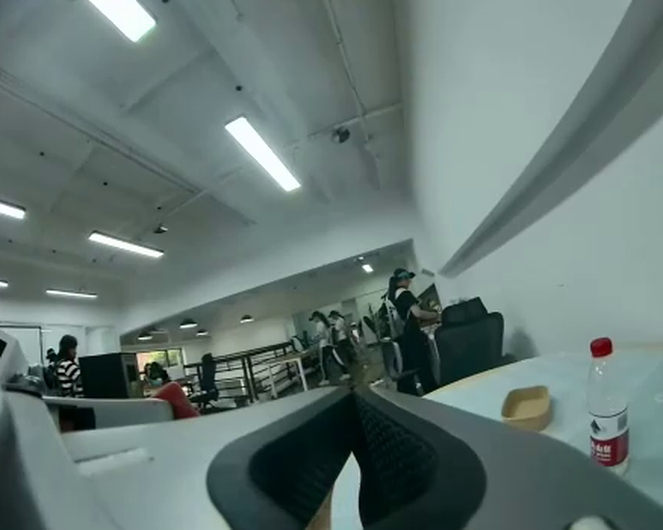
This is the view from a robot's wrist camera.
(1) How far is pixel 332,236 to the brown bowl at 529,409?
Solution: 3.58 metres
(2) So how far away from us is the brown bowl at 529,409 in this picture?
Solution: 0.40 metres
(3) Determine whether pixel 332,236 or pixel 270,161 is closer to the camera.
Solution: Pixel 270,161
